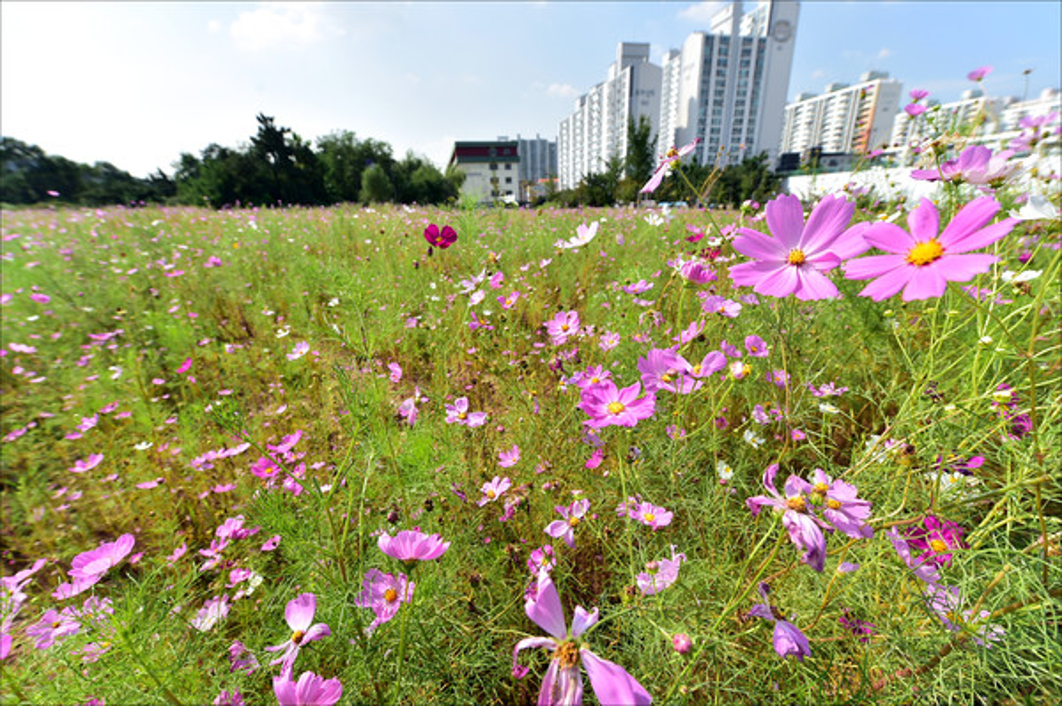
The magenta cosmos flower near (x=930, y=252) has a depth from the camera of 20.9 cm.
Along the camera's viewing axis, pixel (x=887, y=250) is 20.9 cm out.
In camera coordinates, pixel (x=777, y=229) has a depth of 21.7 cm.
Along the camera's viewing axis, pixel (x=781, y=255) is 21.7 cm out.
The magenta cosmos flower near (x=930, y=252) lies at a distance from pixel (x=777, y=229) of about 6.3 cm.
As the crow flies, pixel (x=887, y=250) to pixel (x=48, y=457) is 46.1 cm.
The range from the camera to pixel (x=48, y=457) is 29.0 cm.
